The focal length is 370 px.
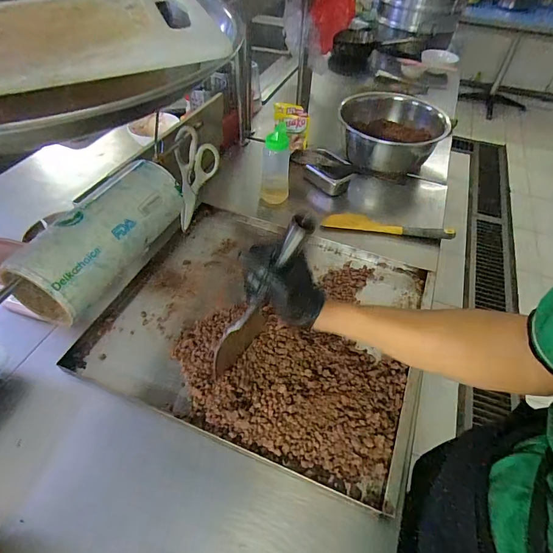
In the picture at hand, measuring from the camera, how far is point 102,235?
413 mm

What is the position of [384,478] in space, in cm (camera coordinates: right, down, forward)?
(16.7, 31.3, 57.8)

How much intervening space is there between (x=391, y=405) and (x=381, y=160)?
0.83 metres

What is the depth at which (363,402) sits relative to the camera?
2.063 feet

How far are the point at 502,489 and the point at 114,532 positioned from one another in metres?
0.51

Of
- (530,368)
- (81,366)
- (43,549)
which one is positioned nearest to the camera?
(530,368)

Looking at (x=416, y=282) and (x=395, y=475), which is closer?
(x=395, y=475)

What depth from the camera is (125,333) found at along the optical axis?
759 mm

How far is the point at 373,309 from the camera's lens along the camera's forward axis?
1.509ft

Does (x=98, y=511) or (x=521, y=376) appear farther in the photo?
(x=98, y=511)

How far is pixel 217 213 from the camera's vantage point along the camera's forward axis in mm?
994

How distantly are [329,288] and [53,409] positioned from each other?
0.57 metres

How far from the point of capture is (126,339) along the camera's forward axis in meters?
0.75

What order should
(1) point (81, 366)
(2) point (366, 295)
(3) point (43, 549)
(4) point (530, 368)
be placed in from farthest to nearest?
(2) point (366, 295)
(1) point (81, 366)
(3) point (43, 549)
(4) point (530, 368)

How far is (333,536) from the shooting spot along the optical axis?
531 mm

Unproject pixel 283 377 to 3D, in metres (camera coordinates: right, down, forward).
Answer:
(0.012, 0.174, 0.644)

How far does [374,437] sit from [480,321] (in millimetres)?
281

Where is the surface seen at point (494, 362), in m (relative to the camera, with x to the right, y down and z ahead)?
(0.243, 0.096, 0.416)

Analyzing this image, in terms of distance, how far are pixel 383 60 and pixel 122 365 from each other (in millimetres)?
1965

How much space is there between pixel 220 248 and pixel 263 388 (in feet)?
1.29

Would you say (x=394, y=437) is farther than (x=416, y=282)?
No

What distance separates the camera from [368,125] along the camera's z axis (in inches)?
50.16

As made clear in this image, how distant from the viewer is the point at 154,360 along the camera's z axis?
2.361 feet
